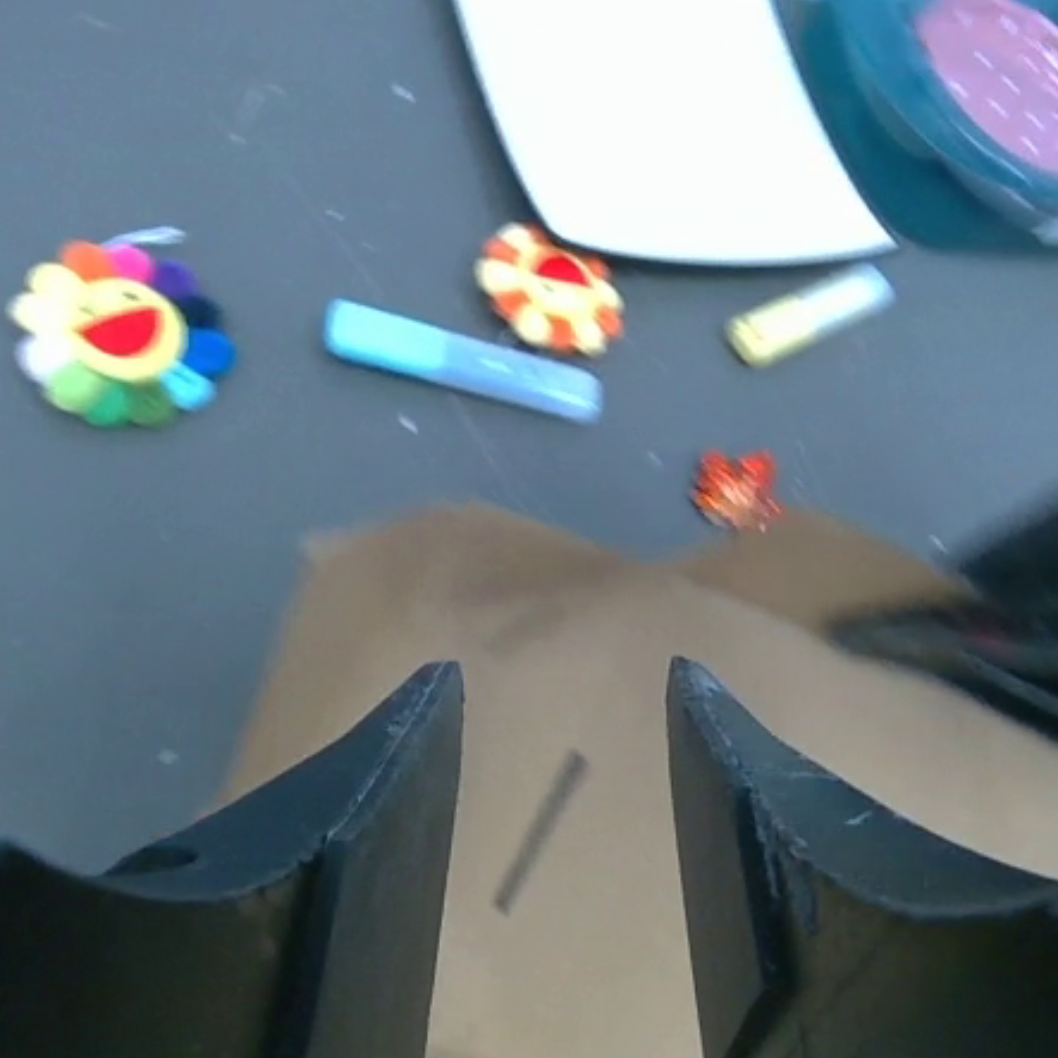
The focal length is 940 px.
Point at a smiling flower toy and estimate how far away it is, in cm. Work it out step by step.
Location: (125, 347)
Opposite edges: (57, 259), (178, 413)
Size in pixels = √((178 − 57)² + (413 − 259)²) = 196 px
Actual size ≈ 6.9 cm
Distance = focal length × actual size ÷ size in pixels = 940 × 6.9 ÷ 196 = 33.1 cm
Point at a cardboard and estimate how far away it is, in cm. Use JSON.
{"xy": [567, 987], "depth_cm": 31.1}
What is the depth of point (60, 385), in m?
0.325
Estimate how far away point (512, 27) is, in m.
0.475
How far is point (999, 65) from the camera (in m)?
0.629
